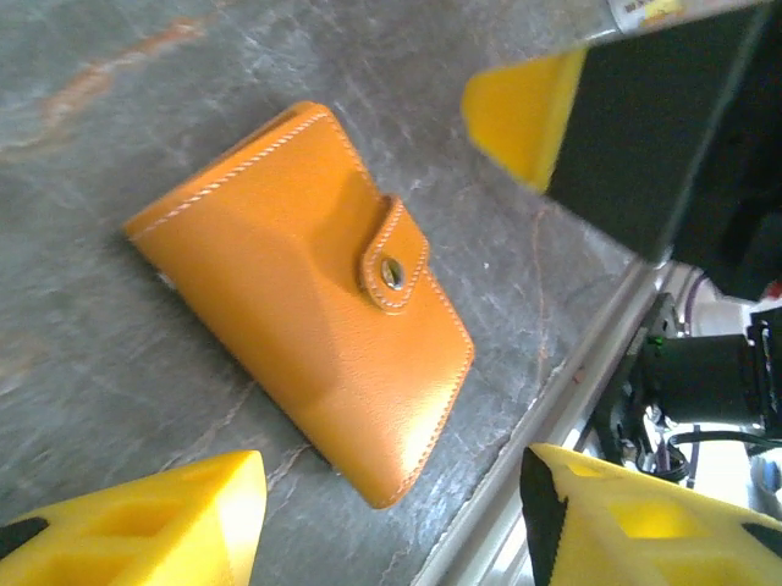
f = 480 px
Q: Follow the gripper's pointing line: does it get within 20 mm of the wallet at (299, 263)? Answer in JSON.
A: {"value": false}
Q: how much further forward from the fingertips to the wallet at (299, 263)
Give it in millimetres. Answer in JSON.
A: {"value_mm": 47}
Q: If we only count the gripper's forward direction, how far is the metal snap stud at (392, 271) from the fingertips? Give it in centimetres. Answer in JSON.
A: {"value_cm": 6.5}
